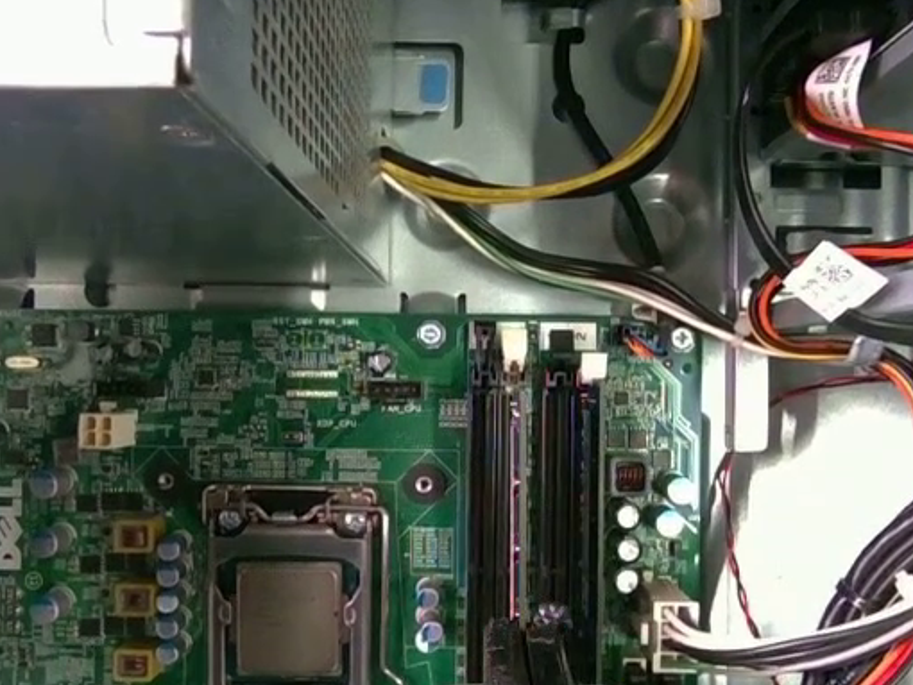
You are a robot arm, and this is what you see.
[request] Estimate depth: the processor socket. Use cm.
[reply] 20.0 cm
[request] What is the true 3D distance from the processor socket near (287, 623) to the green motherboard near (104, 399)? Use cm.
[reply] 8.4 cm
[request] the processor socket, width
Use cm.
[reply] 3.0 cm
[request] how far away is the green motherboard from the camera in this shot
Use cm.
[reply] 20.5 cm
